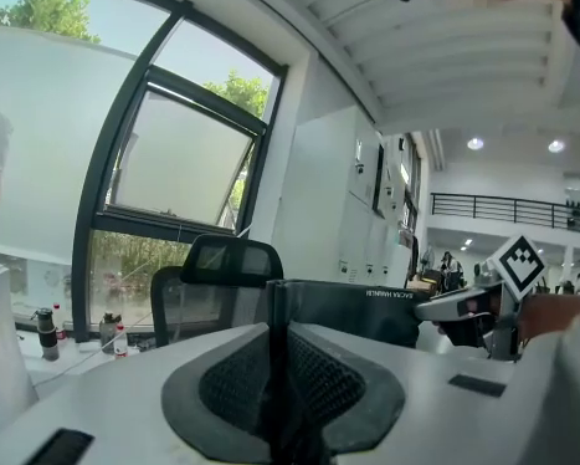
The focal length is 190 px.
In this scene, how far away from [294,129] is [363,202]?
627 millimetres

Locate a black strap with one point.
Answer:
(282, 418)

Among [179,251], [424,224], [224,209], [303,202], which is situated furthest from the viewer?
[424,224]

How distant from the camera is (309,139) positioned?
99.9cm

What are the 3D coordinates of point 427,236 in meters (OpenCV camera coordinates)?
(5.243, 0.150, 6.360)

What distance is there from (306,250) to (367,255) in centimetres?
37.2

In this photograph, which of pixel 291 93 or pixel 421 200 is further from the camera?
pixel 421 200

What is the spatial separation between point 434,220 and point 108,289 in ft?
27.347

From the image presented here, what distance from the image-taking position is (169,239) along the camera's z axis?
925mm

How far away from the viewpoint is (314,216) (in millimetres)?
883

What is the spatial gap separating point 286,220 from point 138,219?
78.9 centimetres

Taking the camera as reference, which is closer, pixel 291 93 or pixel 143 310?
pixel 143 310

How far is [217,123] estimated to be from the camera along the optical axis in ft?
3.684

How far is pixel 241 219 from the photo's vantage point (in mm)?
1218

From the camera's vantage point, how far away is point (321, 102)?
1.288 meters

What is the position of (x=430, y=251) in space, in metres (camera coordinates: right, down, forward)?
(4.308, 0.572, 5.089)

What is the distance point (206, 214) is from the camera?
1350 mm

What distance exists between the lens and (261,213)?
46.68 inches
